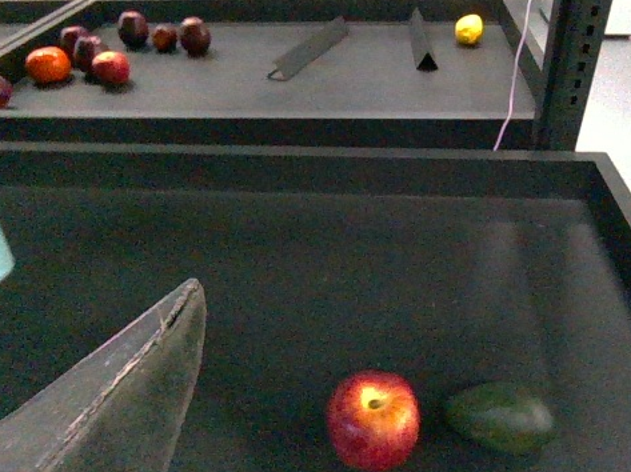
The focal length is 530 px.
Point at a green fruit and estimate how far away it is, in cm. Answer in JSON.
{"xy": [495, 414], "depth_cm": 46.0}
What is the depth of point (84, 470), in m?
0.07
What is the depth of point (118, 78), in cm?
115.2
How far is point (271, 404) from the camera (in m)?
0.51
